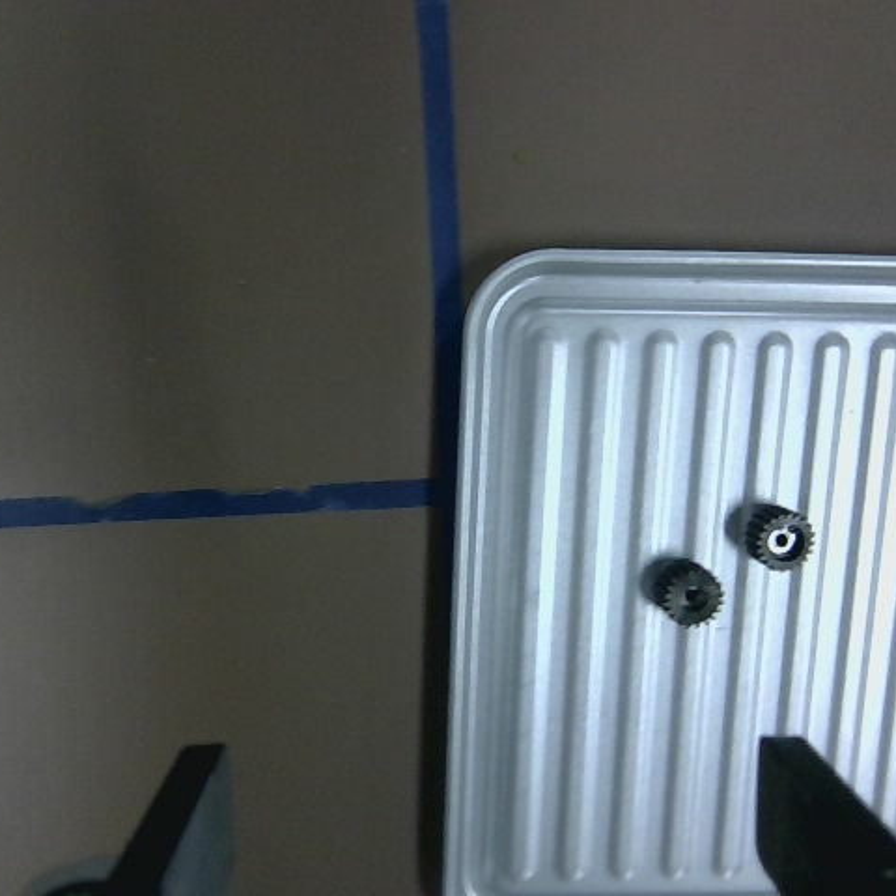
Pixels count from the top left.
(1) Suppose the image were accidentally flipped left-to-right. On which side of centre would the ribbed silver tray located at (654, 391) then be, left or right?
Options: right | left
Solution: left
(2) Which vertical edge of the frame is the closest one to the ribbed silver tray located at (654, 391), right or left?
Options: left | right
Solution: right
